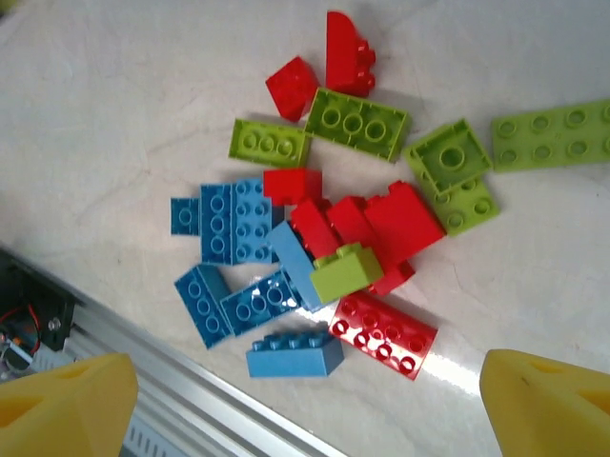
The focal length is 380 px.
> For a robot that picked up the stray red lego near <395, 338>, which way would it carry it to reach the lime brick near <280, 147>, left or right in the frame?
(A) right
(B) left
(B)
> Which sideways direction is toward the green brick near <355, 123> for the gripper, left or right?
(A) left
(B) right
(B)
> Image-space vertical direction needed to move the green brick near <355, 123> onto the light blue brick near <310, 352>: up or down?
(A) down
(B) up
(A)
> Given the location of the lime brick near <280, 147>, what camera-frame translation (left/right, up/down, forward/back) would bring the light blue brick near <310, 352> to it?
(A) right 0.02 meters, up 0.14 meters, forward 0.03 meters
(B) left 0.02 meters, up 0.14 meters, forward 0.03 meters
(C) right 0.02 meters, down 0.14 meters, forward 0.03 meters
(D) left 0.02 meters, down 0.14 meters, forward 0.03 meters
(B)
